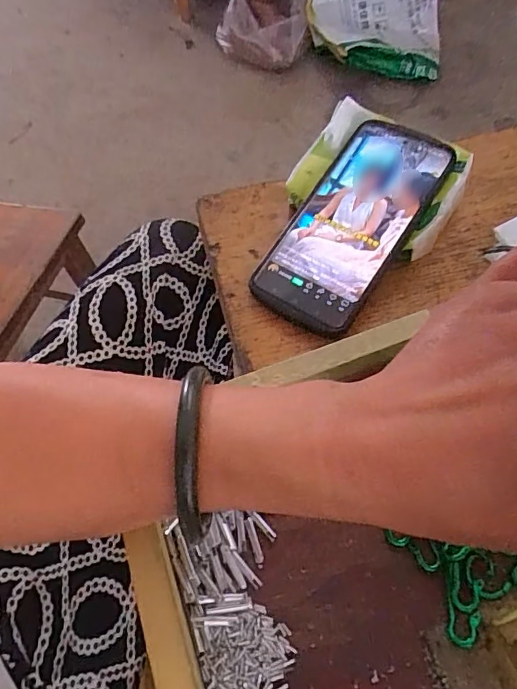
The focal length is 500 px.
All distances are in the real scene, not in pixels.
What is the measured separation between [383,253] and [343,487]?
0.701 ft

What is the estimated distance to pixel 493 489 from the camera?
0.16 m

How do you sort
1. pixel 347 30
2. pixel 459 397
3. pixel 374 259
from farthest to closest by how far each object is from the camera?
pixel 347 30 → pixel 374 259 → pixel 459 397

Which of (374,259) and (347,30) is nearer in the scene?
(374,259)

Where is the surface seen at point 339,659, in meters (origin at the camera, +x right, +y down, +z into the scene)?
(0.037, 0.145, 0.229)

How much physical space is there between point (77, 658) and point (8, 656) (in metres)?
0.06

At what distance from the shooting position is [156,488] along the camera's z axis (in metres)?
0.19

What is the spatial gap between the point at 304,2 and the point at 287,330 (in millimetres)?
1557

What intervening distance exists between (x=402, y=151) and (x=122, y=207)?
1.03 meters

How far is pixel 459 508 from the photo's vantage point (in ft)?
0.53

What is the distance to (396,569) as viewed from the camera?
24.7 cm

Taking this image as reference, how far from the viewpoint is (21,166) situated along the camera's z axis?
48.79 inches

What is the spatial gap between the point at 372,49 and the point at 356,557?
1.48m

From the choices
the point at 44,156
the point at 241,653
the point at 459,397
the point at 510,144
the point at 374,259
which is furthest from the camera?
the point at 44,156

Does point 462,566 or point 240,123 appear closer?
point 462,566

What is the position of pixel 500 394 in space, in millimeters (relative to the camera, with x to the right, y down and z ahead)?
(78, 16, 160)

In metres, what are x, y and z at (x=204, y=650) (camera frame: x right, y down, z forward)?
(-0.025, 0.142, 0.229)

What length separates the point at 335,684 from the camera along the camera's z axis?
223 millimetres

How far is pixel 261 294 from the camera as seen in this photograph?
34.7 centimetres

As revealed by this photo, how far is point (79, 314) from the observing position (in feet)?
1.37

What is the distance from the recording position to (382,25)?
59.68 inches

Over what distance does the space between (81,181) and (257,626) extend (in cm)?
123.4

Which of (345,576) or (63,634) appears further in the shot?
(63,634)
